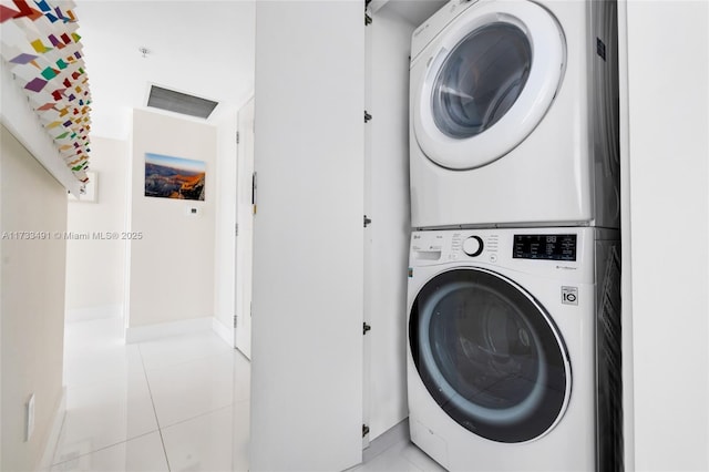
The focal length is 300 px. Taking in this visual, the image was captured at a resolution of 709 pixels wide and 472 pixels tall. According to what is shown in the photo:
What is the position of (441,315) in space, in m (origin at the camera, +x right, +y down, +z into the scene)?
(0.34, 0.31, 1.17)

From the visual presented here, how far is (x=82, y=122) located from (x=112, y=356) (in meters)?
2.03

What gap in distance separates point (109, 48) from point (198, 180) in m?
1.32

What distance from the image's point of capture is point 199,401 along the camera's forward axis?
1.75 m

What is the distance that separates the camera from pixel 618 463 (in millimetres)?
853

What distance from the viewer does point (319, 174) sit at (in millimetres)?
1113

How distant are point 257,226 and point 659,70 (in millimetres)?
1074

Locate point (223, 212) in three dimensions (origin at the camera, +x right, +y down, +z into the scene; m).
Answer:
(-1.34, -0.24, 3.08)

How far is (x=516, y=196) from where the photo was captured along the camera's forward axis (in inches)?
37.6

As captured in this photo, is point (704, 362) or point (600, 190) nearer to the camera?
point (704, 362)

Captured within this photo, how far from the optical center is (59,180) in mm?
1236

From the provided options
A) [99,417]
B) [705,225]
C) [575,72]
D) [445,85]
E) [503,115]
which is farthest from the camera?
[99,417]

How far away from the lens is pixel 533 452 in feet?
2.96

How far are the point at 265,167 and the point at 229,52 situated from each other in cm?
152

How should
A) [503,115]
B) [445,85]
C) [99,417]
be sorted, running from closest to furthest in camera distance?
[503,115] → [445,85] → [99,417]

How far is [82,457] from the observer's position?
1265 millimetres

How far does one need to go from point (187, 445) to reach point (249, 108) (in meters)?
2.37

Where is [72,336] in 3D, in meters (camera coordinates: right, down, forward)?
(-2.66, 0.95, 2.85)

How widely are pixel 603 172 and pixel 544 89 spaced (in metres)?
0.30

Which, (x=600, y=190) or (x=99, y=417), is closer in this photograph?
(x=600, y=190)

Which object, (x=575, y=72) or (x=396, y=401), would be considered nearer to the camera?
(x=575, y=72)

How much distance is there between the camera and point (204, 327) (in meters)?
3.12

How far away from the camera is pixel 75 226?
331cm
